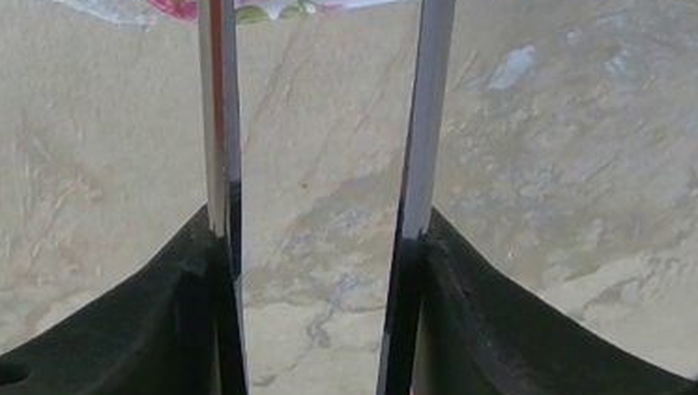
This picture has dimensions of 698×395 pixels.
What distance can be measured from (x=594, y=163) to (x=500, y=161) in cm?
3.0

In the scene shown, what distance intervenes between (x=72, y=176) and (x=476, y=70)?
12.1 centimetres

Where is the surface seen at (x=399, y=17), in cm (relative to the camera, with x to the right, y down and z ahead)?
(1.3, -4.7, 21.0)

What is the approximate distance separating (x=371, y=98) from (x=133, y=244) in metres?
0.09

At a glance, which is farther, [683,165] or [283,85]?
[683,165]

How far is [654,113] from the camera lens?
241 millimetres

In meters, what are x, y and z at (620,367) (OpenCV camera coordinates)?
(0.025, 0.016, 0.078)

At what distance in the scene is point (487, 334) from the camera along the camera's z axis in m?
0.09

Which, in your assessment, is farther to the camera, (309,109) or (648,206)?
(648,206)

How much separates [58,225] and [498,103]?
138 millimetres

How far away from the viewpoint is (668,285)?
0.980 ft

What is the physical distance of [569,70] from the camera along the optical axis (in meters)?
0.23

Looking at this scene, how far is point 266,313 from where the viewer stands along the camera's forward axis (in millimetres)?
288

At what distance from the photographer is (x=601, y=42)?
0.22 m

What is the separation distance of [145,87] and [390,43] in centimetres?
6.7

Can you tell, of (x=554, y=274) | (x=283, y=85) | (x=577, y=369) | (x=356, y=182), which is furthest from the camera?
(x=554, y=274)

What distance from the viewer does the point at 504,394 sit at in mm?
69

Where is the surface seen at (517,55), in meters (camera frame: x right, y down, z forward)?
(0.046, -0.039, 0.222)

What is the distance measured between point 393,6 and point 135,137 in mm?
82

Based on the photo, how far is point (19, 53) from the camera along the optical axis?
206 mm

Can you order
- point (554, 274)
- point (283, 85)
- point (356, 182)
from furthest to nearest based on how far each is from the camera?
1. point (554, 274)
2. point (356, 182)
3. point (283, 85)

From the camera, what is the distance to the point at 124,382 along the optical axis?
7.2cm

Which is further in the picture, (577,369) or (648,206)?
(648,206)
